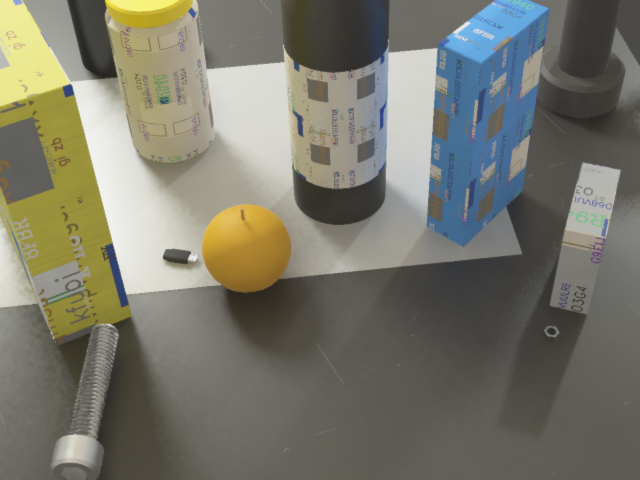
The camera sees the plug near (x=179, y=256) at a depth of 78.4 cm.
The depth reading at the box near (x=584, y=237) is 68.6 cm.
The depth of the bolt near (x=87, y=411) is 66.3 cm.
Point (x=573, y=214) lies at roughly 69.6 cm from the camera.
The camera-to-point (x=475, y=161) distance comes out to 72.8 cm.
